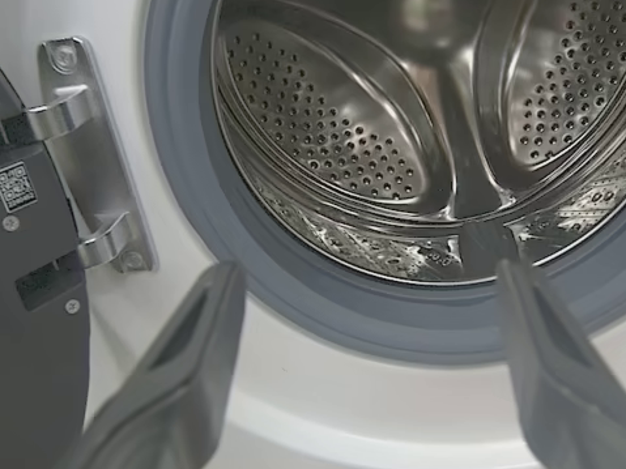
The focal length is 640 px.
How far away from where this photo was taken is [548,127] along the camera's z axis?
2.406ft

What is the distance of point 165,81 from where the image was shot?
360 millimetres

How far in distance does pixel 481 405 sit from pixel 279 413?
14.2 centimetres

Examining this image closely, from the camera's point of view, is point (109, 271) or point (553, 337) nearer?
point (553, 337)

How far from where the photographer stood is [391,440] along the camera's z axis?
1.504ft

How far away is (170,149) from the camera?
1.238 feet

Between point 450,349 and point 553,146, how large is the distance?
419mm

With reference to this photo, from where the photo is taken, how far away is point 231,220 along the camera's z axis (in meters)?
0.40

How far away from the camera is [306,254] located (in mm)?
461

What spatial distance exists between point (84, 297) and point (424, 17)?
0.49m

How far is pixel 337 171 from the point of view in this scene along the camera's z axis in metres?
0.79

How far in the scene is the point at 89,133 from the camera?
37.3 centimetres

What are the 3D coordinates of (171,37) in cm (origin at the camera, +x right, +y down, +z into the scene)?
(-7.4, -10.4, 34.8)

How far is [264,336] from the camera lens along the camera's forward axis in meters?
0.43

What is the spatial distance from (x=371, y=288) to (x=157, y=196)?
164 mm

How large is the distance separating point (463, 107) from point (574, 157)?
0.476 feet

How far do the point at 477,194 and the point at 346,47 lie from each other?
0.24 m

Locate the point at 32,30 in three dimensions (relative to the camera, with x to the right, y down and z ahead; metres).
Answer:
(-0.147, -0.107, 0.354)

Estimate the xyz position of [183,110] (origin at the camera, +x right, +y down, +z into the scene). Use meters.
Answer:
(-0.072, -0.069, 0.366)
